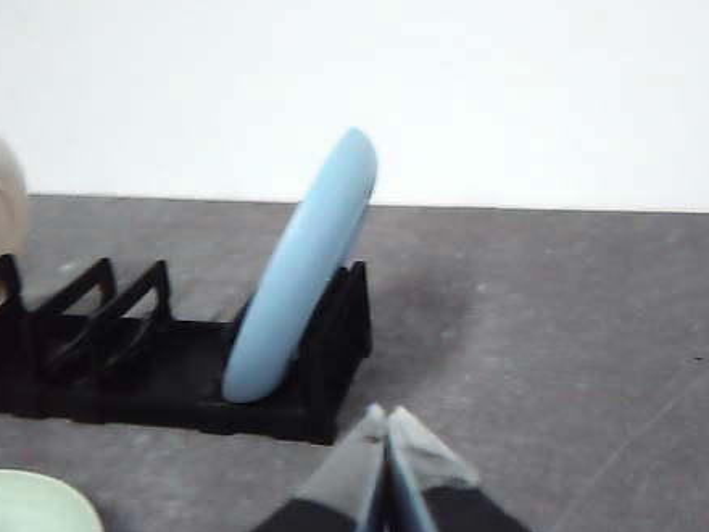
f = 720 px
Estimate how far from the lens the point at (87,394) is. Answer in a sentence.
The distance between the lens and the point at (87,394) is 50.3 cm.
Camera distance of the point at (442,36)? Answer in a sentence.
The point at (442,36) appears at a camera distance of 75.3 cm.
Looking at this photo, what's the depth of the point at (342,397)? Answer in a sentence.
From the viewpoint of this photo, the point at (342,397) is 50.8 cm away.
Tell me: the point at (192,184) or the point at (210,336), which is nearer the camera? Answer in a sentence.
In the comparison between the point at (192,184) and the point at (210,336), the closer to the camera is the point at (210,336).
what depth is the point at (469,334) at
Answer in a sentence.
Seen from the camera, the point at (469,334) lies at a depth of 57.4 cm.
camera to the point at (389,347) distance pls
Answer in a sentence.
The point at (389,347) lies at roughly 56.7 cm from the camera.
